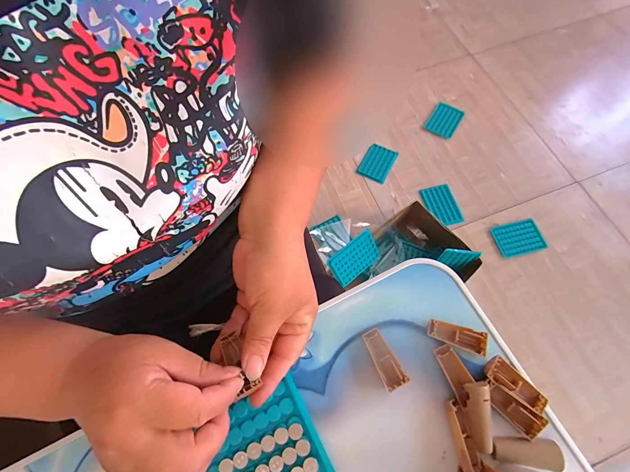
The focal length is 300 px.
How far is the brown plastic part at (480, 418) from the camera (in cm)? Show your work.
Edge pixels: (477, 381), (484, 454)
Physical span: about 5.8 cm
Apparent span = sqrt((484 - 477)^2 + (454 - 381)^2) = 73 px
Distance = focal length * physical span / apparent span = 300 * 5.8 / 73 = 23.8 cm
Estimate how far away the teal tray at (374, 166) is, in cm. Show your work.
Edge pixels: (385, 147), (368, 179)
Physical span: about 11.3 cm
Apparent span = sqrt((385 - 368)^2 + (179 - 147)^2) = 36 px
Distance = focal length * physical span / apparent span = 300 * 11.3 / 36 = 94.2 cm
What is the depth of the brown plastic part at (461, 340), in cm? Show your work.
Edge pixels: (427, 328), (487, 345)
Physical span: about 5.5 cm
Apparent span = sqrt((487 - 427)^2 + (345 - 328)^2) = 62 px
Distance = focal length * physical span / apparent span = 300 * 5.5 / 62 = 26.6 cm
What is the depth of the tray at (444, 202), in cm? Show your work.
Edge pixels: (432, 186), (451, 225)
Physical span: about 12.9 cm
Apparent span = sqrt((451 - 432)^2 + (225 - 186)^2) = 43 px
Distance = focal length * physical span / apparent span = 300 * 12.9 / 43 = 90.0 cm
